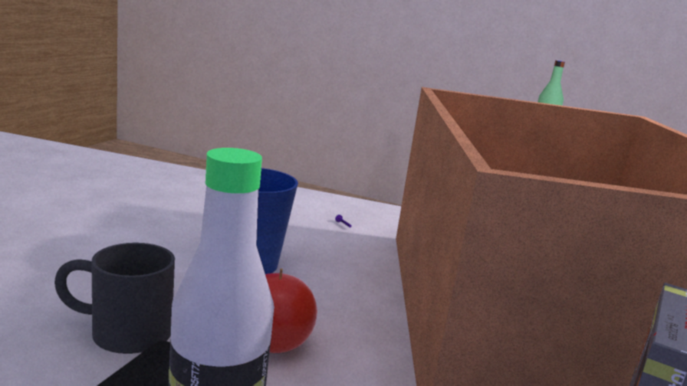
Q1. Relative to the camera, is the mug near (123, 299) farther off than pixel (291, 225)?
A1. No

Q2. Farther one, pixel (508, 237) or the bottle near (224, 284)?
A2. It's pixel (508, 237).

Q3. What's nearer the camera in this picture, pixel (285, 210) or pixel (205, 315)?
A3. Should be pixel (205, 315).

Q4. Roughly how far is the bottle near (224, 284) from the mug near (123, 299) in the actual scene in cm?
A4. Approximately 22 cm.

Q5. Give me the range from the camera to pixel (596, 376). Measure in cm.
A5. Depth: 45 cm.

Q6. Need depth of pixel (226, 324) from the camera. Measure in cm.
A6. Pixel (226, 324) sits about 33 cm away.

